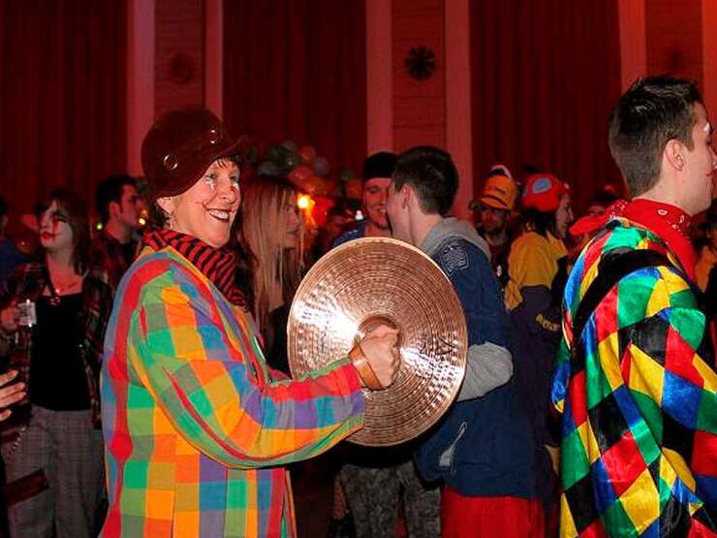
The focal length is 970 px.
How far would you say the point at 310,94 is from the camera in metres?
12.6

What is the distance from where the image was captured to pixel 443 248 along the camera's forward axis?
9.44 ft

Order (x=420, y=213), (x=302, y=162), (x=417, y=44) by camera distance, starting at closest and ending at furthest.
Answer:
(x=420, y=213), (x=302, y=162), (x=417, y=44)

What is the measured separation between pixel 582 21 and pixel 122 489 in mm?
11448

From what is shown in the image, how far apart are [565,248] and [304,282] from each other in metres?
3.24

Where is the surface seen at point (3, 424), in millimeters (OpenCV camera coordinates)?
(-1406, 614, 3901)

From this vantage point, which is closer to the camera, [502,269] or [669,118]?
[669,118]

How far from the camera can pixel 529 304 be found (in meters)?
4.80

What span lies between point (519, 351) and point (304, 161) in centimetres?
663

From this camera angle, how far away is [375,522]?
370 centimetres

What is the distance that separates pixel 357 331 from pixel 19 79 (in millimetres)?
12403

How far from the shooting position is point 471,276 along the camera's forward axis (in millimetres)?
2800

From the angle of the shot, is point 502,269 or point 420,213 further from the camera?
point 502,269

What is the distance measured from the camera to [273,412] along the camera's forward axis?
1703 millimetres

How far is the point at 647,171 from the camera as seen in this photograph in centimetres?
192

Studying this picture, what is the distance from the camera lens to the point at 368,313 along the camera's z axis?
221cm

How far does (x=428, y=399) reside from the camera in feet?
7.11

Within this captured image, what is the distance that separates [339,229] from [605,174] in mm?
5759

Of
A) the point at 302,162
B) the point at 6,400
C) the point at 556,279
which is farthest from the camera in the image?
the point at 302,162

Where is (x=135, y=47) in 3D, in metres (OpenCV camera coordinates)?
(-3.01, -2.98, 13.22)

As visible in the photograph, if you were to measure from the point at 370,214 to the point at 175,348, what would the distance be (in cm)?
281

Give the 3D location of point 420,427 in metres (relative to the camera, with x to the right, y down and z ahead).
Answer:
(0.14, 0.35, 2.14)

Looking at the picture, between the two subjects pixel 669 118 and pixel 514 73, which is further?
pixel 514 73
